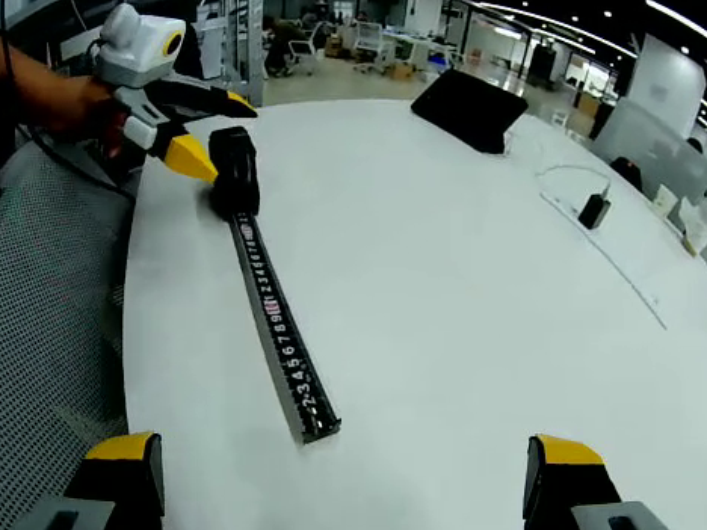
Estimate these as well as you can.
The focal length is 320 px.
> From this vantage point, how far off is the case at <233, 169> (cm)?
Roughly 29.6 cm
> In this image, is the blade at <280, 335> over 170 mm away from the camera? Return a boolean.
True
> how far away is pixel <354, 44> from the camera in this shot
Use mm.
Roughly 3586 mm
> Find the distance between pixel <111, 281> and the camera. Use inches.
Roughly 10.0 in
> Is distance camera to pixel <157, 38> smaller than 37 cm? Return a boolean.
True
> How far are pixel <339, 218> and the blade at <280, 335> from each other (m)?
Roughly 0.155 m
